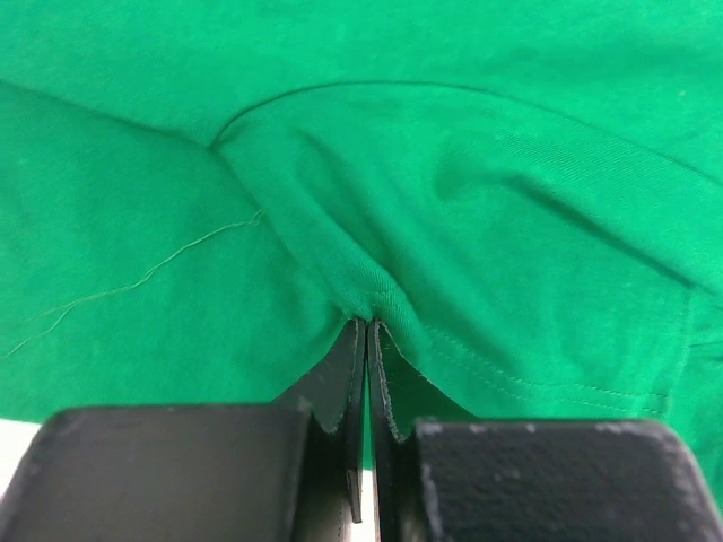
What's the range from the camera to point x=388, y=274?
(a) 5.5 inches (b) 0.9 inches (c) 3.0 inches (d) 1.6 inches
a
what's the real distance point x=89, y=67 to point x=325, y=259
(a) 1.6 inches (b) 3.2 inches
b
Give the depth of point x=89, y=67 relative to the camera.
(a) 4.5 inches (b) 7.0 inches (c) 2.9 inches
a
From point x=693, y=374, how far is point x=536, y=303?
(a) 2.9 inches (b) 6.2 inches
a
depth from camera for point x=220, y=322
(a) 5.8 inches (b) 2.7 inches
a
Give me the direct distance from point x=220, y=322 to point x=19, y=132.
(a) 1.5 inches (b) 3.1 inches
b
